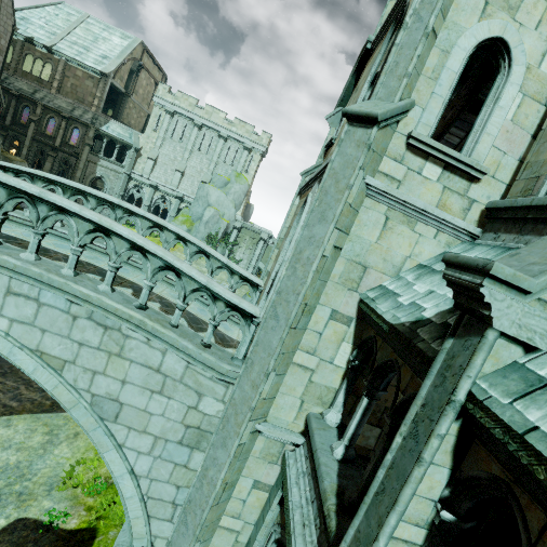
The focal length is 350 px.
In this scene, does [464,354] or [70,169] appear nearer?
[464,354]

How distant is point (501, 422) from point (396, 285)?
11.2 ft

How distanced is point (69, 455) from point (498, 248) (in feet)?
41.5

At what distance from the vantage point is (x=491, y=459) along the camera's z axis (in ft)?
8.34

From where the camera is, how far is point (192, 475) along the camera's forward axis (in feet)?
22.5

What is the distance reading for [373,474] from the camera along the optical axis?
4150 millimetres

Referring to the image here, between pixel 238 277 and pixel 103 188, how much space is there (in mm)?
38105

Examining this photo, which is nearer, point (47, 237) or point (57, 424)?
point (47, 237)

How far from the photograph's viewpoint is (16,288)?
625cm

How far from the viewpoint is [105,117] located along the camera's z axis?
39880 mm

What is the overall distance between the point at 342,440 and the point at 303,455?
3.93ft

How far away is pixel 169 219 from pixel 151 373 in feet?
127

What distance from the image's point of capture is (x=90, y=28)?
40.8 meters

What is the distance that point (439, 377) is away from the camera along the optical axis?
2.97 meters

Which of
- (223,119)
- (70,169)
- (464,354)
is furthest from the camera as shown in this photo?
(223,119)

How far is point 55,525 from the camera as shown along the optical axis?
28.9ft

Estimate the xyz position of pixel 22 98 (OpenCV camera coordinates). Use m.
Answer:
(-25.72, -17.94, 38.12)

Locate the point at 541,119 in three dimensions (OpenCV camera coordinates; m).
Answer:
(4.55, -2.61, 5.63)

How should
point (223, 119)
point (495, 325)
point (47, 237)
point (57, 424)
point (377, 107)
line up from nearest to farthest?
point (495, 325) < point (377, 107) < point (47, 237) < point (57, 424) < point (223, 119)

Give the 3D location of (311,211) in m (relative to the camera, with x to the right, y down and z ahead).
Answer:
(0.66, -1.02, 5.72)

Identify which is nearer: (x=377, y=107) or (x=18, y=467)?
(x=377, y=107)

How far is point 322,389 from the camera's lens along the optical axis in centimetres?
633

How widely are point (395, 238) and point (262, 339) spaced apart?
115 inches
